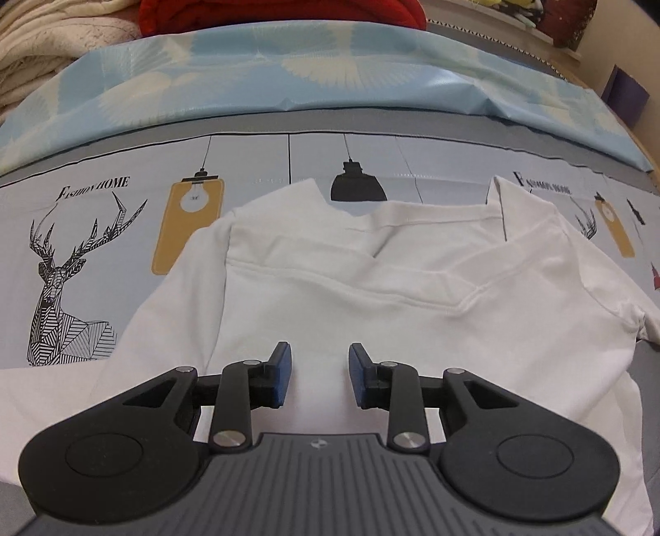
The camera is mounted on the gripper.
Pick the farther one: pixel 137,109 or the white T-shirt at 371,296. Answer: Pixel 137,109.
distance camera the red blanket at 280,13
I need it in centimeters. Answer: 40.3 centimeters.
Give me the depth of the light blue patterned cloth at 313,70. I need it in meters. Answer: 0.399 meters.
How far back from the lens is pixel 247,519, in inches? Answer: 1.5 inches.
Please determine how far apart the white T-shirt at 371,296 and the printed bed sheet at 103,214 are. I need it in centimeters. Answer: 29.6 centimeters.
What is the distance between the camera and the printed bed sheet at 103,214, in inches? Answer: 10.8 inches.
